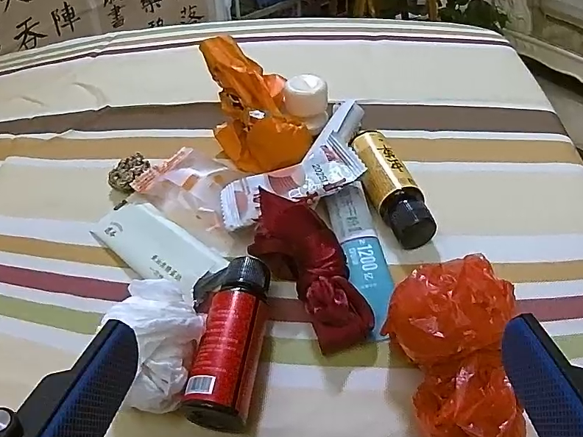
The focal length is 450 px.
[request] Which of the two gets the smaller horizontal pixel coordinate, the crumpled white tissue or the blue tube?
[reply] The crumpled white tissue
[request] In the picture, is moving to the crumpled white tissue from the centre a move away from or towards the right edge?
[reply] Away from
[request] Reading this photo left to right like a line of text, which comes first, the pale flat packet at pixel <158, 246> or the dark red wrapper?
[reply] The pale flat packet
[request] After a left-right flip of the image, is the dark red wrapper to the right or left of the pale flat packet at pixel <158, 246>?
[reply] Left
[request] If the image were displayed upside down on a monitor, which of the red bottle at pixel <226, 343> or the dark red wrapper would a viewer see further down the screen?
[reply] The dark red wrapper
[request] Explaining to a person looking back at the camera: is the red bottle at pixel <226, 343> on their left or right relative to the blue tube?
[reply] Right
